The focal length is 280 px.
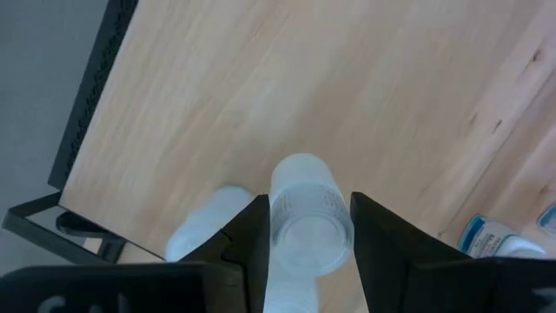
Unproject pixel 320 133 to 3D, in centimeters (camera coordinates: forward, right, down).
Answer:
(30.4, 4.2, -2.8)

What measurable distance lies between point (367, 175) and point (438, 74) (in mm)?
126

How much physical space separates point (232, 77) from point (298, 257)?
0.243m

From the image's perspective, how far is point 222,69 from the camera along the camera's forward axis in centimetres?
29.7

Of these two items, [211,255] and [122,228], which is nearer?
[211,255]

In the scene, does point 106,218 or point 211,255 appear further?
point 106,218

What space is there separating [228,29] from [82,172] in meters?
0.192

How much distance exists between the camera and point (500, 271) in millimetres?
39

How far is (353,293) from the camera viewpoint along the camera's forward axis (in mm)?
334

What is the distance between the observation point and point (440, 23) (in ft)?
0.915

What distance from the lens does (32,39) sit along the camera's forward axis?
32.51 inches

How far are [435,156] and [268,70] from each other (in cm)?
20.0

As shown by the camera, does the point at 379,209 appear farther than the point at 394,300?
Yes

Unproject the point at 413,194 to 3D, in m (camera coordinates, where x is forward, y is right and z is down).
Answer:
(0.310, 0.146, 0.038)

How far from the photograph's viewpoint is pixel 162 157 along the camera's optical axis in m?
0.312

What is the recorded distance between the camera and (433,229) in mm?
315

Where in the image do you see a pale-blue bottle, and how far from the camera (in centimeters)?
[301, 221], 9.4 centimeters

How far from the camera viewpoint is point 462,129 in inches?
11.62
